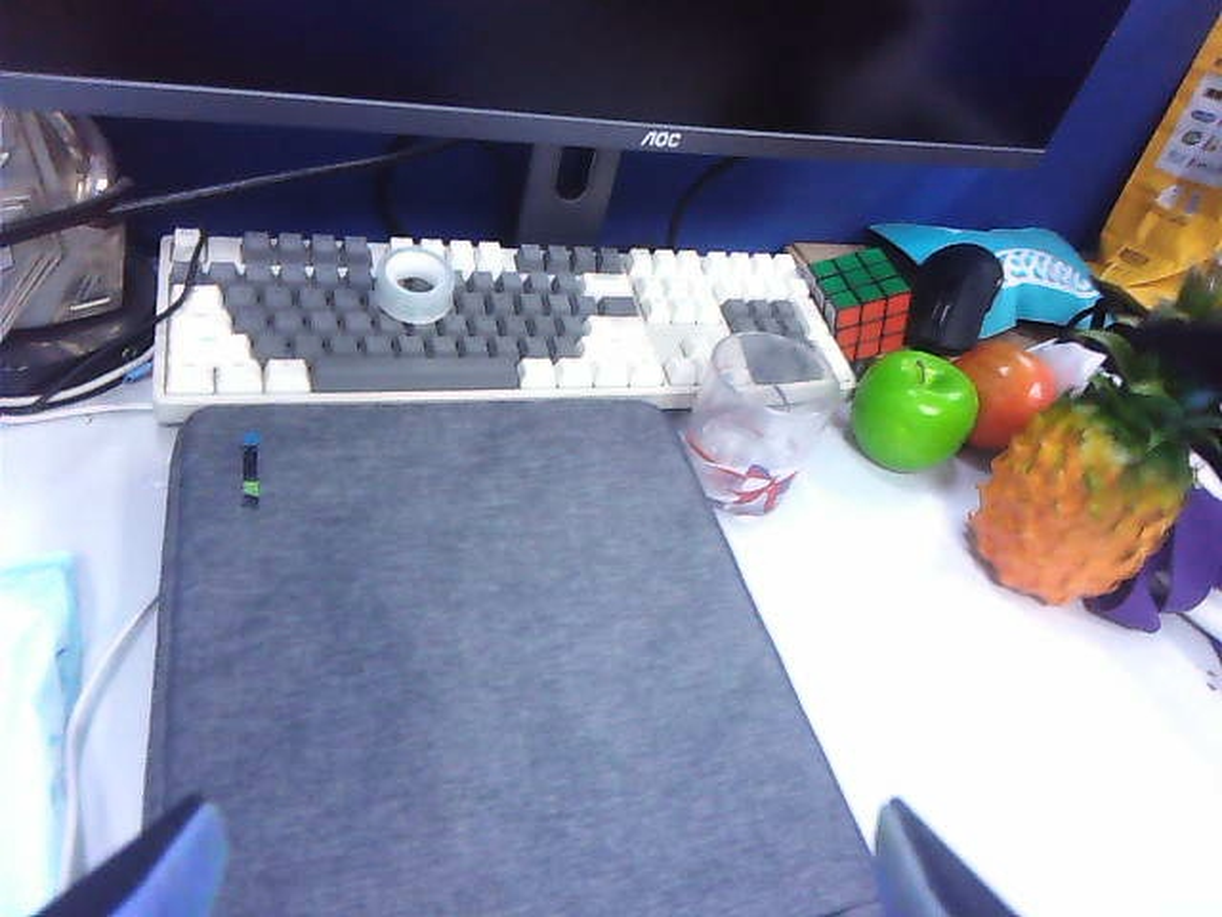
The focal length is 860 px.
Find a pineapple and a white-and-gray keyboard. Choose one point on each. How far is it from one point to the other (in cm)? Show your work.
Pineapple: at (1083, 495), depth ≈ 48.7 cm
White-and-gray keyboard: at (277, 323), depth ≈ 49.2 cm
Difference across the image ≈ 46.3 cm
Depth difference = 49.2 − 48.7 = 0.5 cm
Total distance = √(difference across the image² + depth difference²) = √(46.3² + 0.5²) = 46.3 cm
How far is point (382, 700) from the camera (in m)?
0.36
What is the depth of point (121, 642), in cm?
37.3
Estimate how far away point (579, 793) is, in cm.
35.7
